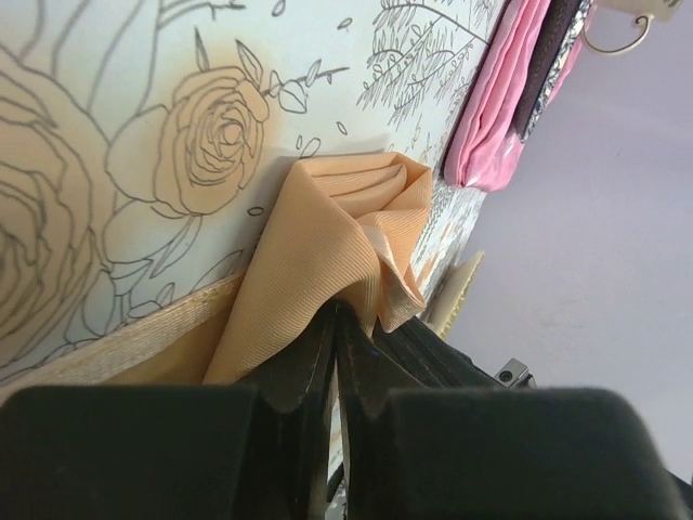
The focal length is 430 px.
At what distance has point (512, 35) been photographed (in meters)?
0.218

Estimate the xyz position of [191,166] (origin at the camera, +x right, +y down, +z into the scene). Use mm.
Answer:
(-24, -16, 70)

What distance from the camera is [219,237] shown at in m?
0.085

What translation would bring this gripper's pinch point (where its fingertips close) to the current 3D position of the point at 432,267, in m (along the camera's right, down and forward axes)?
(0.098, -0.015, 0.283)

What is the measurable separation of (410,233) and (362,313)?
3.4 centimetres

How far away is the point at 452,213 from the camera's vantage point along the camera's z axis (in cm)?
39.7

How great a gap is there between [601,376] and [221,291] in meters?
0.793

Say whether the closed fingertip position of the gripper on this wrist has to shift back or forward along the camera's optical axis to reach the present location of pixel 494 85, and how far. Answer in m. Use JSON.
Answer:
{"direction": "forward", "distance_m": 0.081}

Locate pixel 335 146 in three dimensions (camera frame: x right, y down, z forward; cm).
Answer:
(-0.1, -3.1, 11.4)

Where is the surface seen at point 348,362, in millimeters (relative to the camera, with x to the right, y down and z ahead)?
(2, 22, 93)

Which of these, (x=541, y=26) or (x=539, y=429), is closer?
(x=539, y=429)

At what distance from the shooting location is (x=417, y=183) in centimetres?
14.3

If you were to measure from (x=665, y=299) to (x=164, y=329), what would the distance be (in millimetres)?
784

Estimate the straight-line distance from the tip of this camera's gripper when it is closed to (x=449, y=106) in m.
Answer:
0.126

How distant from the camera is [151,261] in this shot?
7.1cm

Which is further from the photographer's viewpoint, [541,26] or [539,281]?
[539,281]

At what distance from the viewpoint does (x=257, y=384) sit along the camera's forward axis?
0.080m

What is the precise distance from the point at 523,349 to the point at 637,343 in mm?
171

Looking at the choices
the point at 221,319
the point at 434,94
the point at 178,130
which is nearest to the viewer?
the point at 178,130

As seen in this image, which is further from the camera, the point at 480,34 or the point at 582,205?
the point at 582,205

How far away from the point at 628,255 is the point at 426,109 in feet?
2.107

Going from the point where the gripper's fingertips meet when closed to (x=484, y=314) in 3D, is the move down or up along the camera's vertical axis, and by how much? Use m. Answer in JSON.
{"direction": "down", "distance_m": 0.074}

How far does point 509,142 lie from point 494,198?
10.73 inches

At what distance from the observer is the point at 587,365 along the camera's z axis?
71.3 centimetres

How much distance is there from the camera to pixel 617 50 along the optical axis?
1.686ft

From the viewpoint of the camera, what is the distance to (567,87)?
0.650 metres

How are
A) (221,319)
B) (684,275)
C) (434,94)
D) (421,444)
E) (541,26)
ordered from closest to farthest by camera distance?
(421,444), (221,319), (434,94), (541,26), (684,275)
